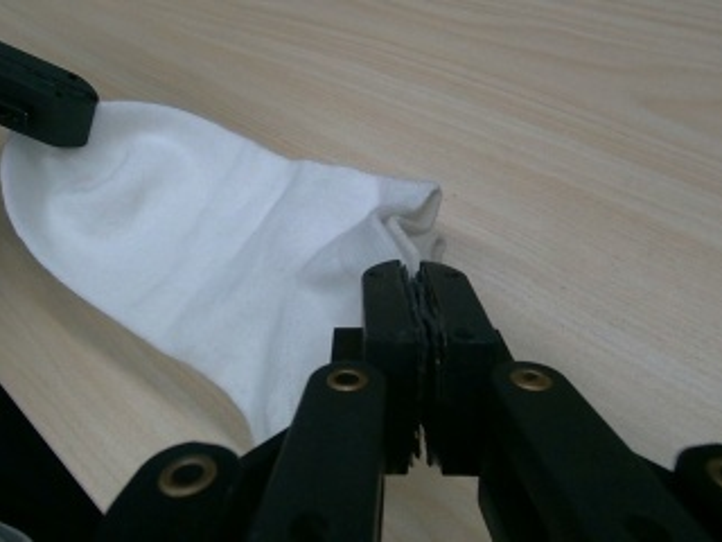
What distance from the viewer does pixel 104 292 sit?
0.17 meters

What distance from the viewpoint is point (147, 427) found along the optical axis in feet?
0.56

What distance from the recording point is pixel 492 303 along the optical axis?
168 millimetres

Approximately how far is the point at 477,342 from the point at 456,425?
0.01m

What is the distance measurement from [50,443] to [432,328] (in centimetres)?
16.0

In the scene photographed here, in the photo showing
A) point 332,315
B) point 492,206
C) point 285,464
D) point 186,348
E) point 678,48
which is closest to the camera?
point 285,464

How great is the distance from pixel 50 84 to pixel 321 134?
0.347ft

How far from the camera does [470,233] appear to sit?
18.4 cm

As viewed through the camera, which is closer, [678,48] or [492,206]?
[492,206]

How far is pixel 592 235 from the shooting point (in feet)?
0.57

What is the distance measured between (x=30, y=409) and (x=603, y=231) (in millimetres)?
220

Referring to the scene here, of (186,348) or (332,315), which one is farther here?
(186,348)

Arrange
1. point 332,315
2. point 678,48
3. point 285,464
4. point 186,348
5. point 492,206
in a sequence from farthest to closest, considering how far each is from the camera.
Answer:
point 678,48 > point 492,206 > point 186,348 > point 332,315 > point 285,464

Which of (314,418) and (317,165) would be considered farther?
(317,165)

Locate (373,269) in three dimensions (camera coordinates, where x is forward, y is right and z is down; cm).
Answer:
(10.5, 0.3, 0.0)

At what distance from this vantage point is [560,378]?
71mm

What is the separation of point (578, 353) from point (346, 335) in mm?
99

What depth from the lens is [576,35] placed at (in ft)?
0.74

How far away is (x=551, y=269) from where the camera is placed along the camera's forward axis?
17.0 centimetres

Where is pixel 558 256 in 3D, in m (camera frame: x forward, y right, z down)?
(0.172, 0.070, -0.005)

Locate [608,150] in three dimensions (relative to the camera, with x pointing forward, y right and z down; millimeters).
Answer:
(190, 97, -47)

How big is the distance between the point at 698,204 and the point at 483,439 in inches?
5.82

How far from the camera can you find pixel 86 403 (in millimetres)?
180
